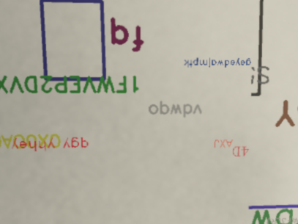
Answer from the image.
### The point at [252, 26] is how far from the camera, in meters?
Approximately 0.147 meters.

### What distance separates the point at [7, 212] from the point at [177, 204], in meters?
Approximately 0.060 meters.

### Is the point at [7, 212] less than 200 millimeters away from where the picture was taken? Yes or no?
Yes.

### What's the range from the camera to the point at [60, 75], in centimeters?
Approximately 15.1 centimeters.

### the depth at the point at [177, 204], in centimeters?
Approximately 15.5 centimeters.

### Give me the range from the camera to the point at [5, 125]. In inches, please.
Approximately 6.0 inches.

